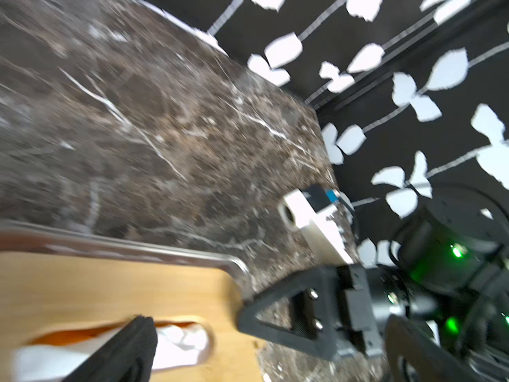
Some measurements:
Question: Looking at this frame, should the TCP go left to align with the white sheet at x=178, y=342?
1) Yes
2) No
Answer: 1

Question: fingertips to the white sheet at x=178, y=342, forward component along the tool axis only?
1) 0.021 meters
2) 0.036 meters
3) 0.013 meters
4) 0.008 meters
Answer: 2

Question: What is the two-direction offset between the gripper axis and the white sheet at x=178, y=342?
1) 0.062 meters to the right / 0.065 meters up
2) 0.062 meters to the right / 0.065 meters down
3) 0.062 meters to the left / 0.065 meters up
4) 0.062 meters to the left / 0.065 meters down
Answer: 4

